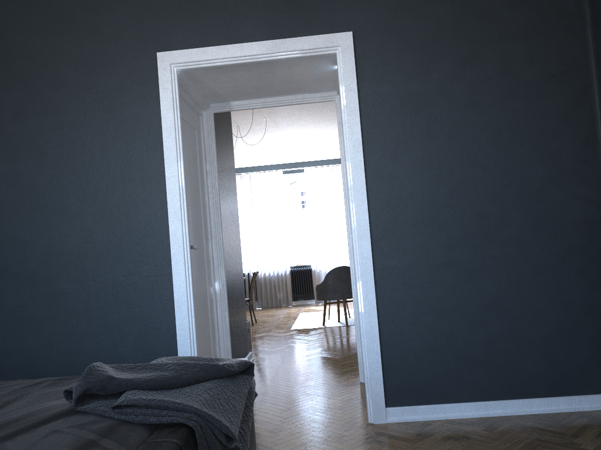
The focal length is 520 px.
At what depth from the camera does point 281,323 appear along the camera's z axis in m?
7.83

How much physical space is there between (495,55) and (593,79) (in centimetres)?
57

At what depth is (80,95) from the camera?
10.4ft

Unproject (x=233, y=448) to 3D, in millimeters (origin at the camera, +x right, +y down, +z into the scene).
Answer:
(-188, 610, 1472)

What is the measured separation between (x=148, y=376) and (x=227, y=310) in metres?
2.47

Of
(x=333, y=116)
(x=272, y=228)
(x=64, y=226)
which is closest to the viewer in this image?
(x=64, y=226)

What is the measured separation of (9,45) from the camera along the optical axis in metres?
3.22

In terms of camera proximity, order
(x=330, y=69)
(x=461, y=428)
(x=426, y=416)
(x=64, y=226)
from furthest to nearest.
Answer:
1. (x=330, y=69)
2. (x=64, y=226)
3. (x=426, y=416)
4. (x=461, y=428)

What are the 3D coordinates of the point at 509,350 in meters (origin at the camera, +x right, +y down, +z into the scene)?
(1.18, 0.66, 2.95)

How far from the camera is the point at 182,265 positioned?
3.07 metres

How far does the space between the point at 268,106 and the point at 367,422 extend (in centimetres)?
243

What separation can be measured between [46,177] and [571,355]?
3255 mm

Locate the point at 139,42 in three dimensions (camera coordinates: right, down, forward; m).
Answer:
(-0.98, -1.16, 3.17)

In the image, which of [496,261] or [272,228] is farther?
[272,228]

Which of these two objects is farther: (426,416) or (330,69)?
(330,69)

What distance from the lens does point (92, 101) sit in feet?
10.4

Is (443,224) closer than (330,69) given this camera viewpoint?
Yes

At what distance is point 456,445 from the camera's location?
254 cm

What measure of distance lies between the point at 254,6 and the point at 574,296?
8.27 ft

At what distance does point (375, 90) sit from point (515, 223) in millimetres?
1115

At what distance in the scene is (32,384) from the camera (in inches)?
73.2

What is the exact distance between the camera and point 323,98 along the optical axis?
402 cm

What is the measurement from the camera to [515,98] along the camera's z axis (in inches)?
118
